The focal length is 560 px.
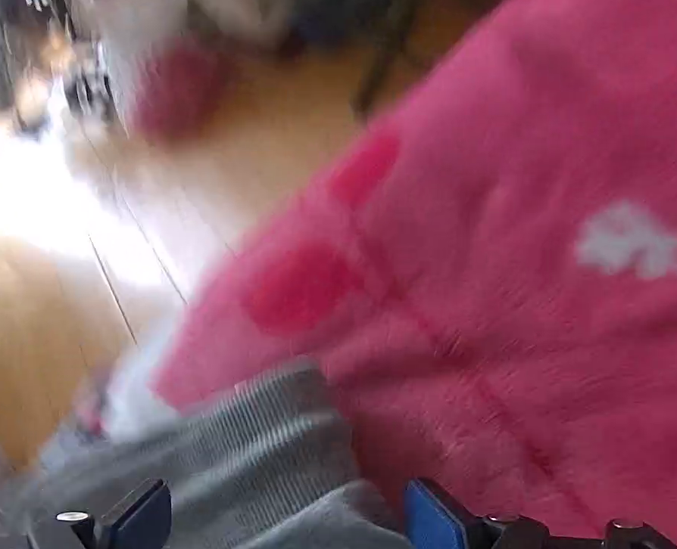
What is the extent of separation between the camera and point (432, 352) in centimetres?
15.0

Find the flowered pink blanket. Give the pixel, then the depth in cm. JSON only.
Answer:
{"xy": [634, 214], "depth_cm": 14.0}

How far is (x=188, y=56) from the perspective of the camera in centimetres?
114.0

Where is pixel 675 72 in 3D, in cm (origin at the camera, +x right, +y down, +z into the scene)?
(11.0, -6.9, 15.2)

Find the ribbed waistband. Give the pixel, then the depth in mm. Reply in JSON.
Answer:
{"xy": [235, 441], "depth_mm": 134}

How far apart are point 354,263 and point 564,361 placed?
72 mm

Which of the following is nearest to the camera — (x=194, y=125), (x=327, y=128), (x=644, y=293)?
(x=644, y=293)

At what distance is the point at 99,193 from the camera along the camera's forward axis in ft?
4.03

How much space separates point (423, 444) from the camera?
0.14m

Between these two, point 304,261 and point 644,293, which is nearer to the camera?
point 644,293

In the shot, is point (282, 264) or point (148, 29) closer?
point (282, 264)

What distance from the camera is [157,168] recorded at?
45.02 inches

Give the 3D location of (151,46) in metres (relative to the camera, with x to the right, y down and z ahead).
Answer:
(-0.387, -0.502, 1.093)

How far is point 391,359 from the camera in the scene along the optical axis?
6.09 inches

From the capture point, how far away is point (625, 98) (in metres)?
0.16

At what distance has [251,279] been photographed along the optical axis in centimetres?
19.4

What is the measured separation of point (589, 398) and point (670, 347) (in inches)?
0.98

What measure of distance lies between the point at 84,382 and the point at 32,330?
0.950ft

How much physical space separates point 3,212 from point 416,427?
5.688 feet
